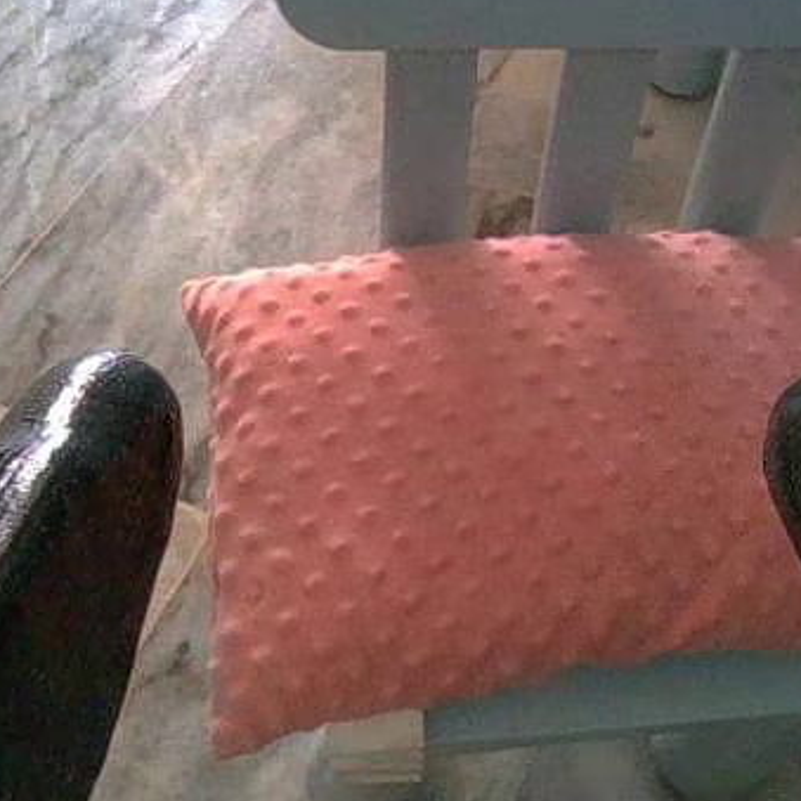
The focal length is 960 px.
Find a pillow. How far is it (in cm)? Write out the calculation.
Pixel: (575, 457)
Edge pixels: (560, 237), (621, 660)
Apparent span = sqrt((621 - 560)**2 + (660 - 237)**2) = 427 px
True span ~ 21.9 cm
Distance = focal length * true span / apparent span = 960 * 21.9 / 427 = 49.2 cm
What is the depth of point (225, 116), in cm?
102.3
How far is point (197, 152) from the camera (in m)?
0.998
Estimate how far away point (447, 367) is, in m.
0.476
